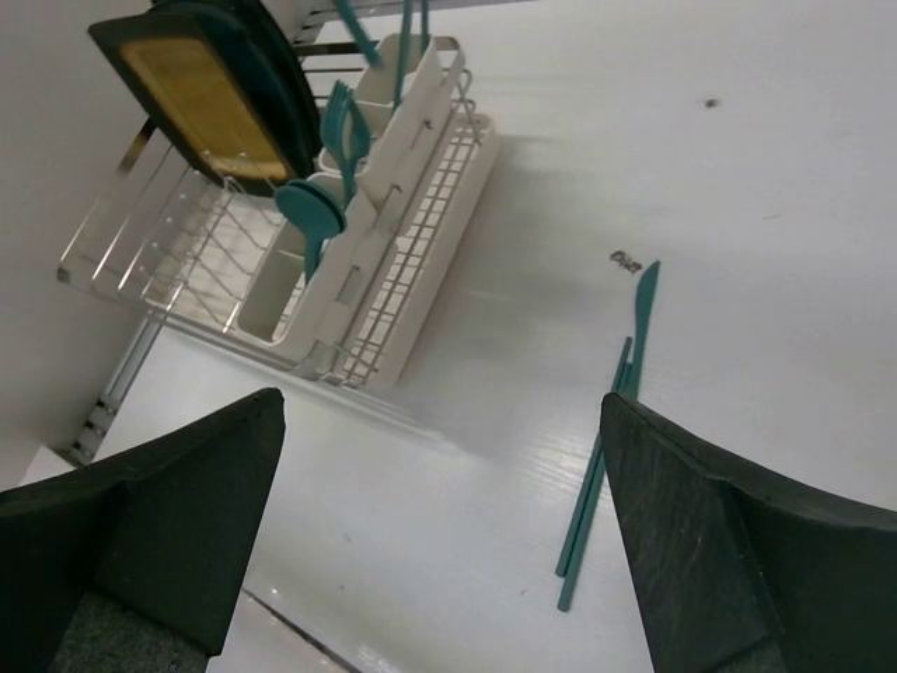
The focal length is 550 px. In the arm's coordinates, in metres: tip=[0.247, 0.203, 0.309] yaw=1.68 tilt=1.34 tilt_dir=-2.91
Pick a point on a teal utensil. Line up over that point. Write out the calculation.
Teal utensil: at (310, 206)
Going straight down, the gripper lands at: (636, 519)
Offset right in the picture ~ -0.125 m
Offset up in the picture ~ 0.154 m
Picture right, in the arm's axes = (cos(yaw), sin(yaw)) = (cos(1.68), sin(1.68)) = (-0.109, 0.994)
Picture up, in the arm's axes = (-sin(yaw), cos(yaw)) = (-0.994, -0.109)
Move = offset right * picture right + offset up * picture up = -0.125 * (-0.109, 0.994) + 0.154 * (-0.994, -0.109) = (-0.139, -0.141) m
Goal = tip + move = (0.247, 0.203) + (-0.139, -0.141) = (0.108, 0.062) m
Distance to move = sqrt((-0.139)**2 + (-0.141)**2) = 0.198 m
Lined up already (within 0.02 m)? 0.198 >= 0.02, so no
